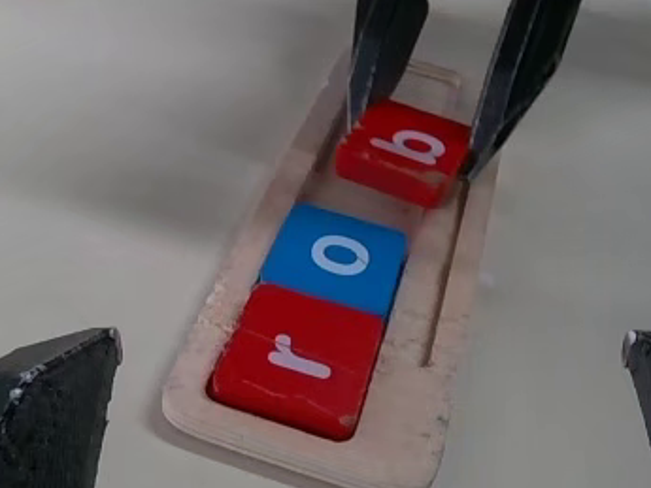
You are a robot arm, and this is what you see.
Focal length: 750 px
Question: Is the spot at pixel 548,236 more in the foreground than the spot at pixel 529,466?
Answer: no

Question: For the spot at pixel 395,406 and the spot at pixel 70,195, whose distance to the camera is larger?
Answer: the spot at pixel 70,195

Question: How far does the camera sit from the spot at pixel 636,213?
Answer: 23.4 centimeters

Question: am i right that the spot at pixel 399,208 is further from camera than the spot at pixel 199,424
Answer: yes

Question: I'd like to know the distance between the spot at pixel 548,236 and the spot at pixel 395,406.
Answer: 8.5 centimeters

